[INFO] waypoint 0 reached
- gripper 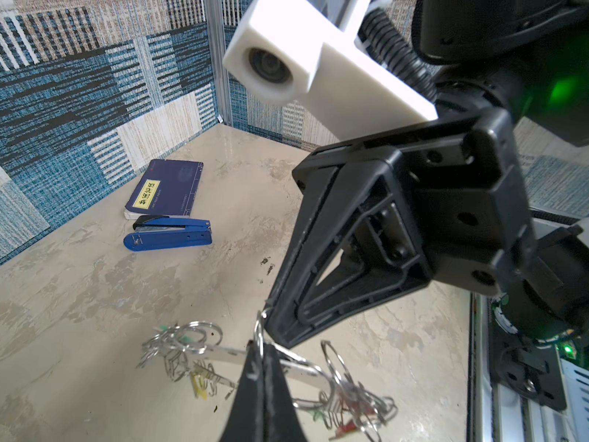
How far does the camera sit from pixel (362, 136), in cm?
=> roughly 13.6 cm
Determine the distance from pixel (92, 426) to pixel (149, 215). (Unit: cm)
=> roughly 30.1 cm
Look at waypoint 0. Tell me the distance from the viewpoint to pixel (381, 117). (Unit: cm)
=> roughly 11.7 cm
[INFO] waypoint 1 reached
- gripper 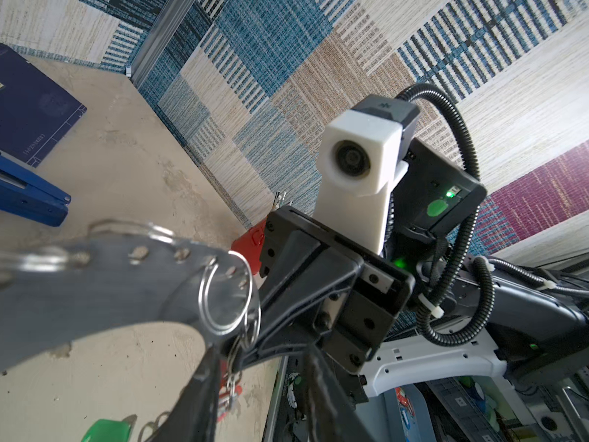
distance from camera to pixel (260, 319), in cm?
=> roughly 11.9 cm
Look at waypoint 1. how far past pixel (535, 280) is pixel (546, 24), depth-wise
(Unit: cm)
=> roughly 16.7 cm
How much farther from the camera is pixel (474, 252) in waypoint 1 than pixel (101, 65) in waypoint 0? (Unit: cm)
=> 22.3 cm
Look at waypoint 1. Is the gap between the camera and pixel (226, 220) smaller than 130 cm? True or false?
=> true
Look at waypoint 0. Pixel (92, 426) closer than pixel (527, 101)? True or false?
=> false
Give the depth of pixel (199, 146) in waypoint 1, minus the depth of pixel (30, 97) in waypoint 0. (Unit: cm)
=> 32.0 cm
